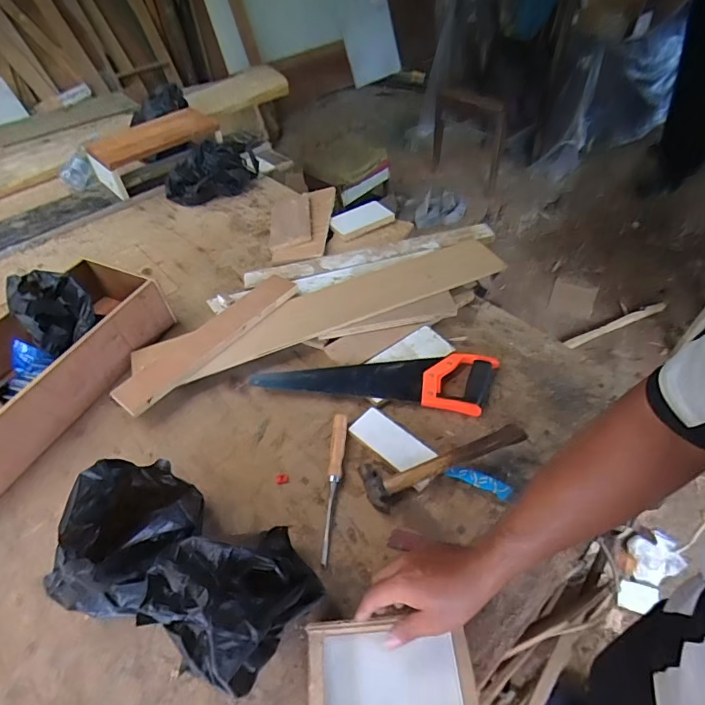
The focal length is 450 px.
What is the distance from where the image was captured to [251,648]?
44.7cm

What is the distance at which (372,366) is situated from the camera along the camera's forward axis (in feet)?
2.708

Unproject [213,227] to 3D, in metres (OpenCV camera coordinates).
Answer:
(-0.380, -0.340, 1.225)

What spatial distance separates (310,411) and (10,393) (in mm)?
565

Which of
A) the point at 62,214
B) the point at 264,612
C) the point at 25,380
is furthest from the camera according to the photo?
the point at 62,214

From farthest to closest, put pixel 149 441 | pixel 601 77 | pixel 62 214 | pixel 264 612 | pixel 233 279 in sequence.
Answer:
pixel 601 77 > pixel 62 214 > pixel 233 279 > pixel 149 441 > pixel 264 612

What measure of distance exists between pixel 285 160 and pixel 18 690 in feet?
4.766

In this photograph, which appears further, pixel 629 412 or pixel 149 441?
pixel 149 441

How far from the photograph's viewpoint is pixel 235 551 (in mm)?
522

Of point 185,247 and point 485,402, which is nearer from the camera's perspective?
point 485,402

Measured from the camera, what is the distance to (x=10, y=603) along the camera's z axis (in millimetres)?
616

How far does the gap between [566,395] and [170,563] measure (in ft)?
2.161

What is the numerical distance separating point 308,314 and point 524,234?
1853 mm

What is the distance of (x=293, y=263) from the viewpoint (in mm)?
1048

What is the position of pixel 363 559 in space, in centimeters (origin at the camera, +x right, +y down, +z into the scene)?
(1.5, 28.7, 62.4)

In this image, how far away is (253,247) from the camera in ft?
3.789

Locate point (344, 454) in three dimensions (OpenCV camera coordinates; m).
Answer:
(-0.013, 0.165, 0.725)

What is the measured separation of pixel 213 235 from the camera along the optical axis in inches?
46.96

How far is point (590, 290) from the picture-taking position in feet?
6.712

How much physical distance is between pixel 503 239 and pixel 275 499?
2103mm

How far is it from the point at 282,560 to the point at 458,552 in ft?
0.674

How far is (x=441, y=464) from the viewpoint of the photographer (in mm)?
667

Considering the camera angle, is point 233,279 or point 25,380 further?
point 233,279
